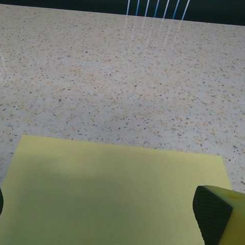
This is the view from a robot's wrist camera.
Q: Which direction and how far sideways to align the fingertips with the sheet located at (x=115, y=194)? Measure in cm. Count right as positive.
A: 1.5
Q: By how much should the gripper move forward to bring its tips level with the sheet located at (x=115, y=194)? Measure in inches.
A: 2.1
